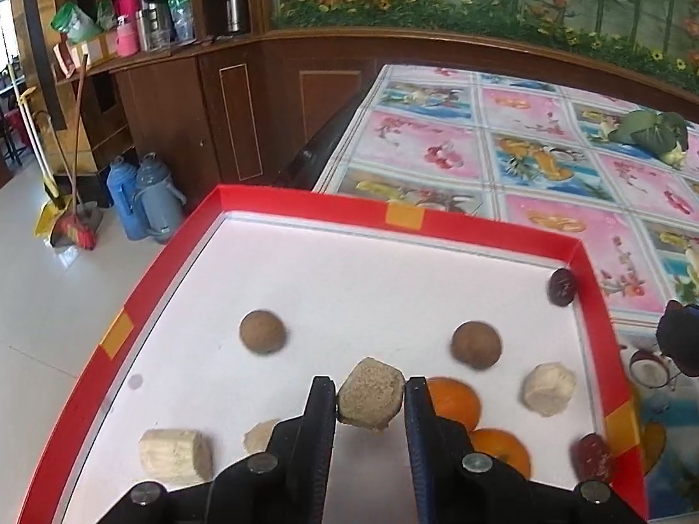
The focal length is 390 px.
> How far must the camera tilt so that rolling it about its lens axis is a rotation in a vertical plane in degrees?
about 42 deg
